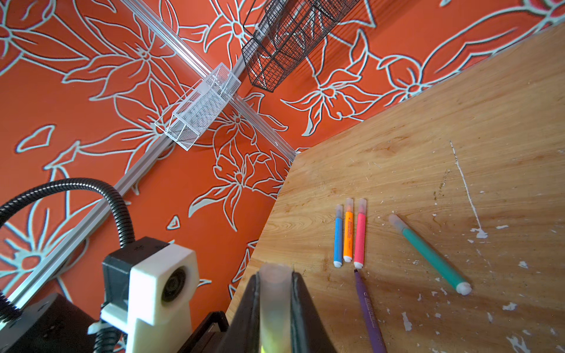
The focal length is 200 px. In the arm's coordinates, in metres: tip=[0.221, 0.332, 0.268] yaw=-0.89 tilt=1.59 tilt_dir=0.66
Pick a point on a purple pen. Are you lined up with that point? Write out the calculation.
Purple pen: pixel (368, 308)
Spot straight below the gripper: (273, 283)
Gap right in the picture ~ -0.066 m (measured parallel to the ground, though from here the point appears right of the landing spot)
Gap up in the picture ~ 0.114 m (measured parallel to the ground, though from here the point appears below the landing spot)
Picture right, in the arm's axes = (cos(yaw), sin(yaw)) = (cos(-0.89), sin(-0.89)) = (0.629, -0.777)
Picture up, in the arm's axes = (-sin(yaw), cos(yaw)) = (0.777, 0.629)
Move = gap right * picture right + gap up * picture up = -0.066 * (0.629, -0.777) + 0.114 * (0.777, 0.629) = (0.047, 0.123) m
Goal = tip + move = (0.221, 0.332) + (0.047, 0.123) = (0.268, 0.455) m
Length of the move = sqrt(0.047**2 + 0.123**2) = 0.132 m
Lined up (within 0.02 m)? 0.132 >= 0.02, so no
